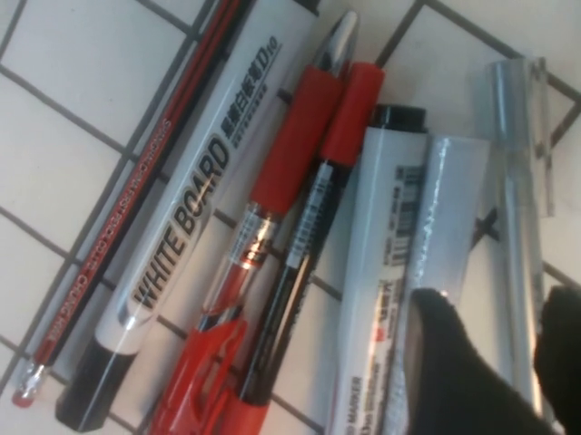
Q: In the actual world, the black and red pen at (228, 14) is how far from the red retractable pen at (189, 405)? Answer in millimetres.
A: 115mm
